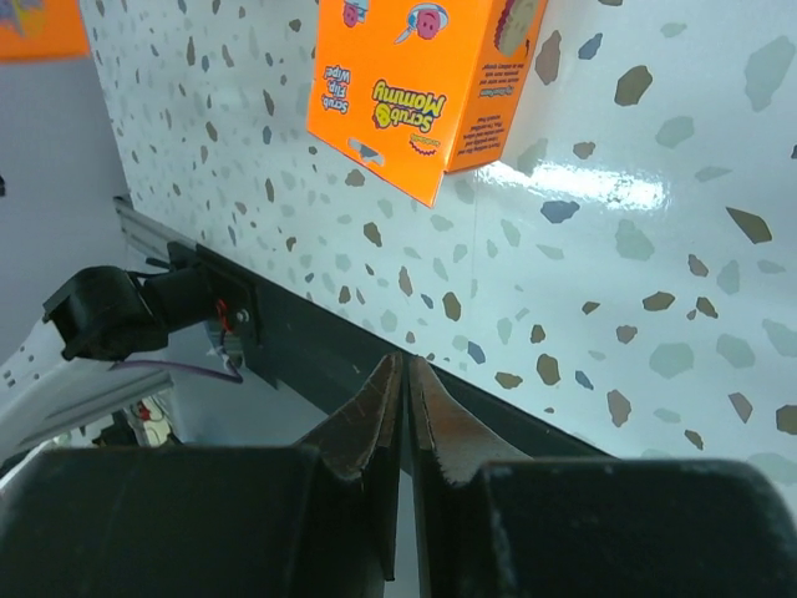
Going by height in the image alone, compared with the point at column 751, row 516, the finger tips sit higher.
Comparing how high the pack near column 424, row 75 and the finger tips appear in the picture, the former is higher.
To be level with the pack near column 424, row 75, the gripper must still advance 13 centimeters.
